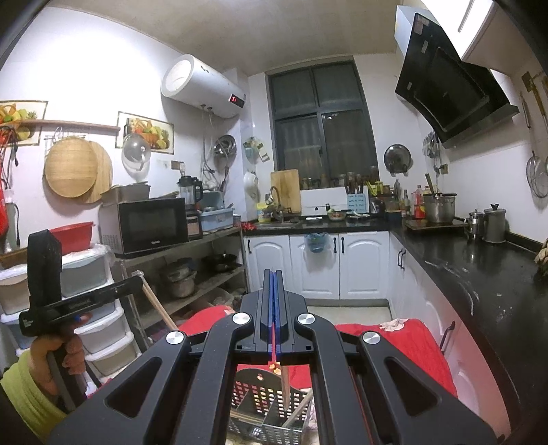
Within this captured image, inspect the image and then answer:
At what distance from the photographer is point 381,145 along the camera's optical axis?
1845mm

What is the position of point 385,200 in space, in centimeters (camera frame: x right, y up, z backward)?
(109.2, 23.6, -181.7)

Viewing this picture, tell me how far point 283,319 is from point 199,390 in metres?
0.045

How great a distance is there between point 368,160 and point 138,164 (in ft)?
6.970

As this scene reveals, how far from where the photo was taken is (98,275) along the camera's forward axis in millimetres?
726

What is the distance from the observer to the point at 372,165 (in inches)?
77.54

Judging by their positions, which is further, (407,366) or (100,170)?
(100,170)

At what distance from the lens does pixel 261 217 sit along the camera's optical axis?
2.334 meters

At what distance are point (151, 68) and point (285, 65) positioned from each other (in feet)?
5.427

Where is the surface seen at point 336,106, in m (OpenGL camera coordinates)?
(0.735, 1.366, -2.070)

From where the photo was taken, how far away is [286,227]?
1.820m

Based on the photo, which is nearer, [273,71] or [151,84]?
[151,84]

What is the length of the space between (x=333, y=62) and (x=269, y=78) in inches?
34.06

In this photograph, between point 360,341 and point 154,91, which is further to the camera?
point 154,91

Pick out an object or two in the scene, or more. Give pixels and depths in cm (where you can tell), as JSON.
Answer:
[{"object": "black counter", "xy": [480, 274]}, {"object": "microwave", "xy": [147, 226], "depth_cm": 95.7}, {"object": "thin reddish chopstick", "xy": [284, 387]}]

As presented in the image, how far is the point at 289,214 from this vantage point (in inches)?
89.16

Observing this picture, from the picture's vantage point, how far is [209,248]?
2.007 metres

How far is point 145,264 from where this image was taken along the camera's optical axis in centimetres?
130.4
